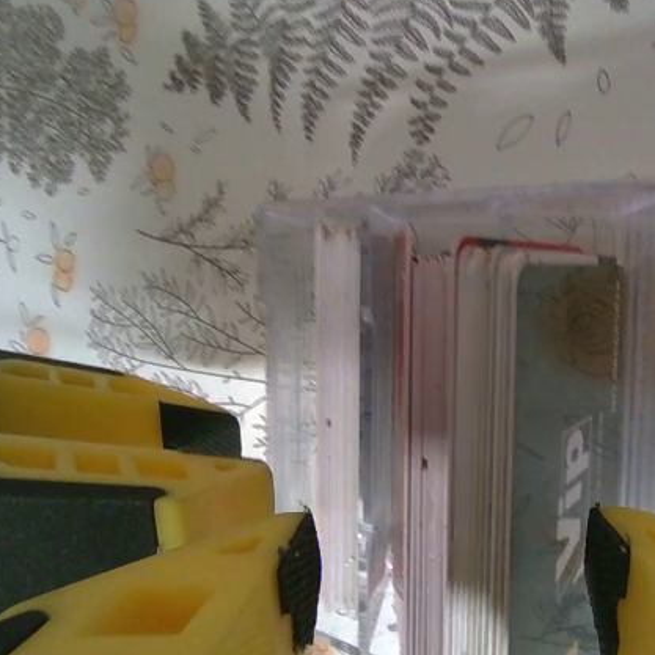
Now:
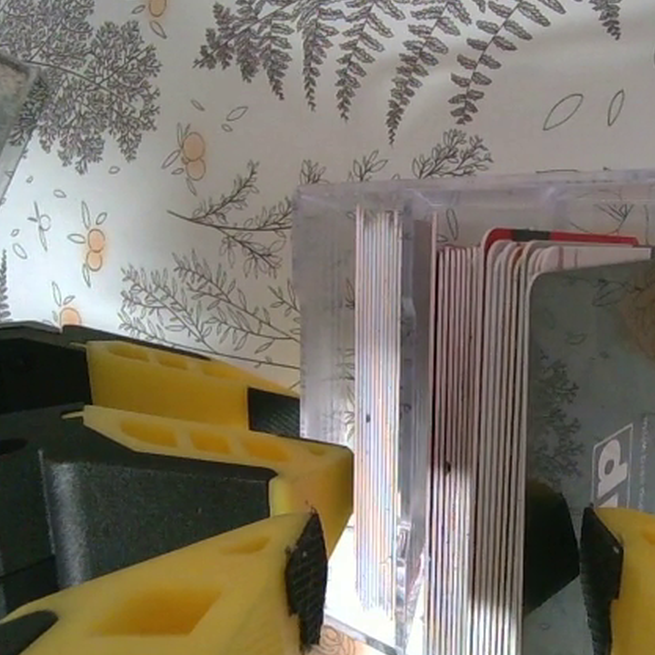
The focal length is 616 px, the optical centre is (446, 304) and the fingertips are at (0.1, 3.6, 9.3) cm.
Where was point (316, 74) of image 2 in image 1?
[282, 98]
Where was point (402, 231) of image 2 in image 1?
[360, 246]
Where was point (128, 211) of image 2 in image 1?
[97, 231]
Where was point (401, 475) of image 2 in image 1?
[362, 480]
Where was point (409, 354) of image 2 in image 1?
[369, 364]
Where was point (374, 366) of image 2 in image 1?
[335, 377]
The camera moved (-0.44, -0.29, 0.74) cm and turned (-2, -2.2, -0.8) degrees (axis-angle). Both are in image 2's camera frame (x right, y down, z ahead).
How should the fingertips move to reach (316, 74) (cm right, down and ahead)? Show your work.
In image 1: (282, 98)
Lens distortion: small
Corrected for the turn = (282, 98) rotated by (2, 2.2, 0.8) degrees = (308, 74)
Shift in x = 308 − 316 = -8 px, too small to triangulate
Depth ≈ 18.9 cm
Right of the camera = (x − centre x) × depth / focal length = (316 − 446) × 18.9 / 616 = -4.0 cm
Down from the camera = (y − centre y) × depth / focal length = (74 − 304) × 18.9 / 616 = -7.1 cm
Offset = (right, down, depth) − fingertips = (-4.0, -7.1, 18.9) − (0.1, 3.6, 9.3) = (-4.1, -10.7, 9.6) cm
Would the fingertips close on that exact spot? no
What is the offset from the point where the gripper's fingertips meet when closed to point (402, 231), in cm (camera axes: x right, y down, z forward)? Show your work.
In image 1: (360, 246)
Lens distortion: small, but the point shifts too little to triangulate reliably
Depth ≈ 12.2 cm
Right of the camera = (x − centre x) × depth / focal length = (402 − 446) × 12.2 / 616 = -0.9 cm
Down from the camera = (y − centre y) × depth / focal length = (231 − 304) × 12.2 / 616 = -1.4 cm
Offset = (right, down, depth) − fingertips = (-0.9, -1.4, 12.2) − (0.1, 3.6, 9.3) = (-1.0, -5.0, 2.9) cm
Would the fingertips close on that exact spot? no
